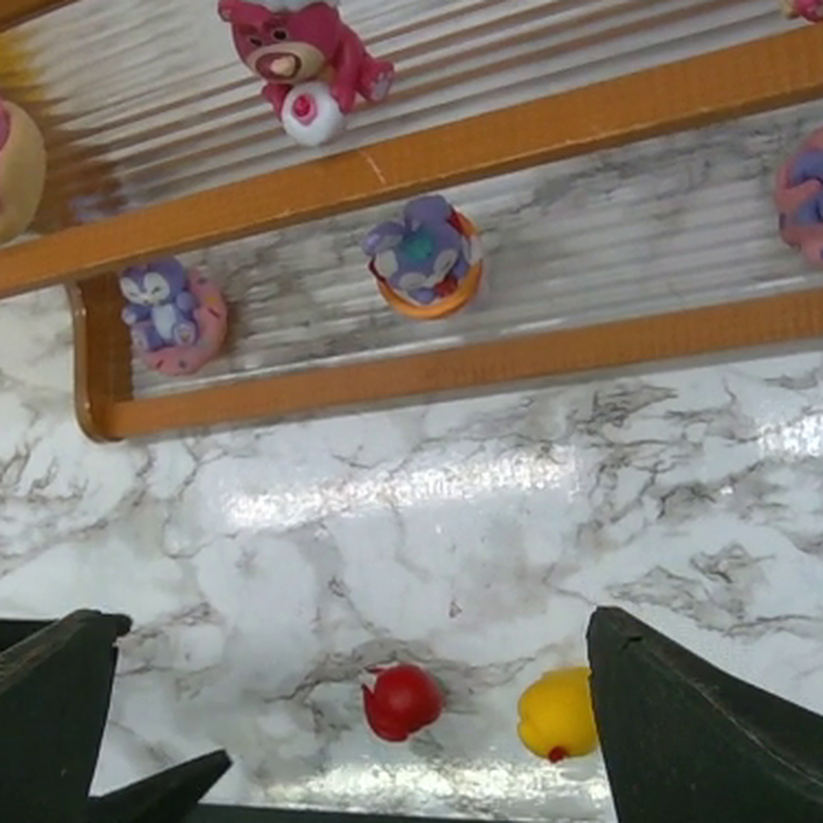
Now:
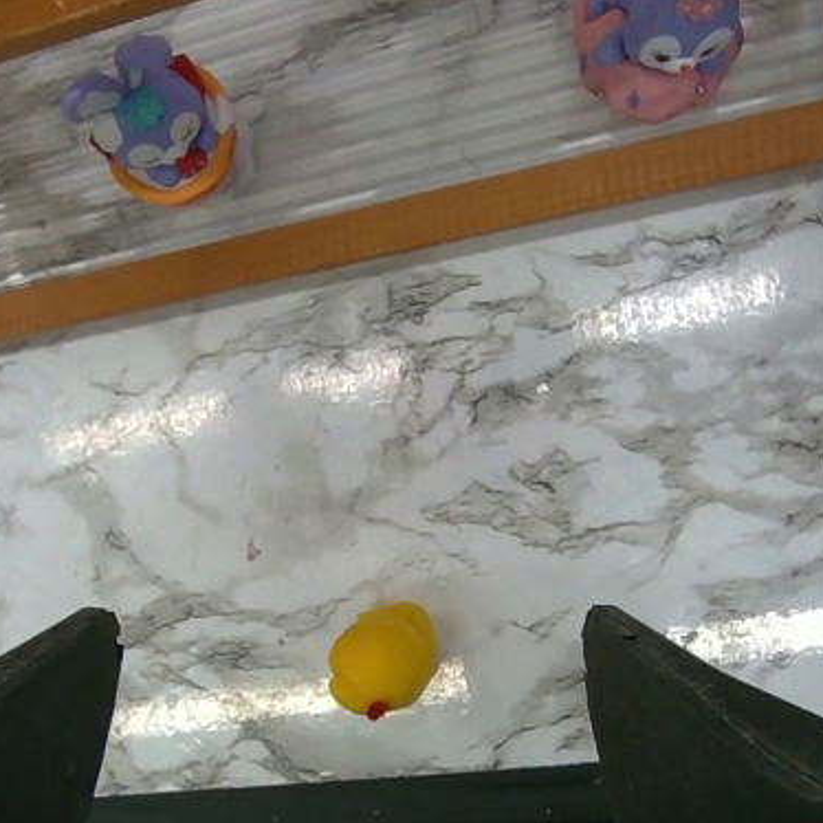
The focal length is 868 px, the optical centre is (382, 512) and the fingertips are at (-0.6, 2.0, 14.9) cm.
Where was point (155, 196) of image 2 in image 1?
[411, 311]
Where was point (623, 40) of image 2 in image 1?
[819, 205]
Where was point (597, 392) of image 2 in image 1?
[777, 498]
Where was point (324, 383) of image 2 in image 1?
[531, 471]
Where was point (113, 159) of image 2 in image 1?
[385, 282]
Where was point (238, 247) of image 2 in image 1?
[470, 353]
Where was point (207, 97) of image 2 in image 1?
[463, 237]
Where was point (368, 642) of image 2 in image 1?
[552, 695]
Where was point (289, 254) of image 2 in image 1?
[512, 361]
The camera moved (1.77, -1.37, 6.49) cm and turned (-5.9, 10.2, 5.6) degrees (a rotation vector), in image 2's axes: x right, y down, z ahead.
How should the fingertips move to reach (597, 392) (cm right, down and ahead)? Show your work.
In image 1: (777, 498)
Lens distortion: small
With the camera's turn undone = (777, 498) rotated by (5.9, -10.2, -5.6) degrees = (598, 382)
Parallax in y = 382 - 392 = -10 px
Pixels from centre = 382 - 512 = -130 px
Depth = (focal length * move down - pixels from centre * move ahead) / parallax = (868 * (-1.37) - (-130) * 6.49) / (-10) = (-1189.16 - (-843.7)) / (-10) = -345.46 / (-10) = 34.5 cm
Right of the camera = (x - centre x) * depth / focal length = (597 - 382) * 34.5 / 868 = 8.5 cm
Down from the camera = (y - centre y) * depth / focal length = (392 - 512) * 34.5 / 868 = -4.8 cm
From the fingertips = (right, down, depth) - fingertips = (8.5, -4.8, 34.5) - (-0.6, 2.0, 14.9) = (9.1, -6.8, 19.6) cm
Between the fingers? no
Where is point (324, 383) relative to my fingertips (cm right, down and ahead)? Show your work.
In image 1: (531, 471)
Lens distortion: small
With the camera's turn undone = (531, 471) rotated by (5.9, -10.2, -5.6) degrees = (367, 375)
Parallax in x = 367 - 324 = 43 px
Pixels from centre = 367 - 382 = -15 px
Depth = (focal length * move right - pixels from centre * move ahead) / parallax = (868 * 1.77 - (-15) * 6.49) / 43 = (1536.36 - (-97.35)) / 43 = 1633.71 / 43 = 38.0 cm
Right of the camera = (x - centre x) * depth / focal length = (324 - 382) * 38.0 / 868 = -2.5 cm
Down from the camera = (y - centre y) * depth / focal length = (383 - 512) * 38.0 / 868 = -5.6 cm
From the fingertips = (right, down, depth) - fingertips = (-2.5, -5.6, 38.0) - (-0.6, 2.0, 14.9) = (-1.9, -7.6, 23.1) cm
Between the fingers? no
